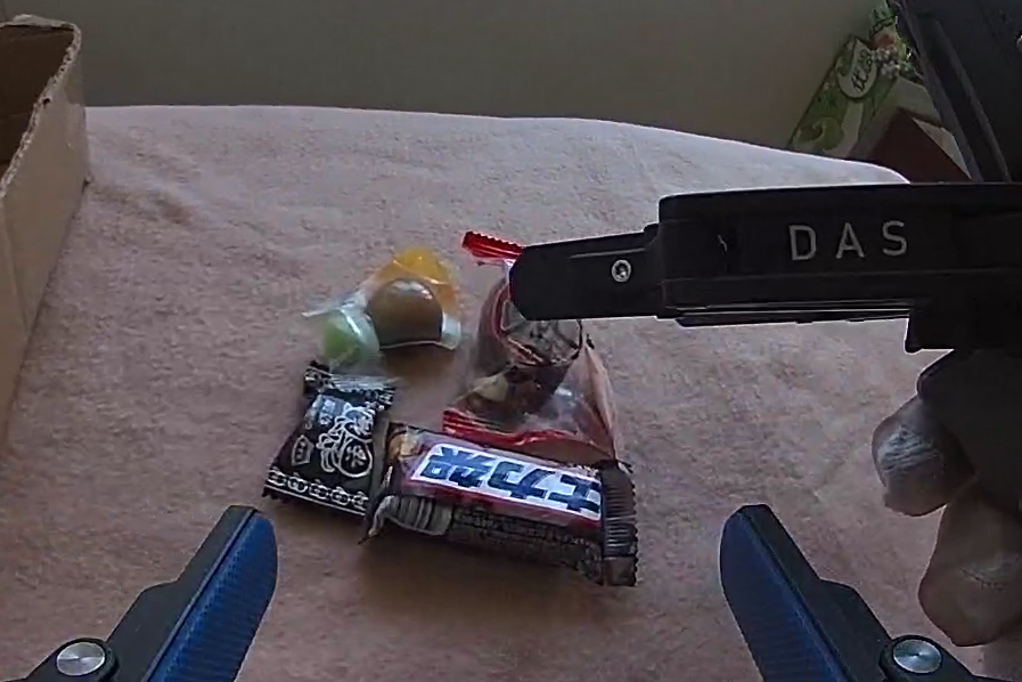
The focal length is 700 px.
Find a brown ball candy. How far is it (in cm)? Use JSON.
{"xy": [401, 309], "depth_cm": 22.7}
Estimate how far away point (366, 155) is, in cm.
30.3
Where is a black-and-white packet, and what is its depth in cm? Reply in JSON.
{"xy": [332, 444], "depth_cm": 18.9}
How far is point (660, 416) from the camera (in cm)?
24.4
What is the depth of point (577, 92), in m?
0.85
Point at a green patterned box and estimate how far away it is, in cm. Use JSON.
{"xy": [861, 82], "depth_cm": 88.9}
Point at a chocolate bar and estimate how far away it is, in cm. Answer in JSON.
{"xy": [508, 509], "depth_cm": 17.8}
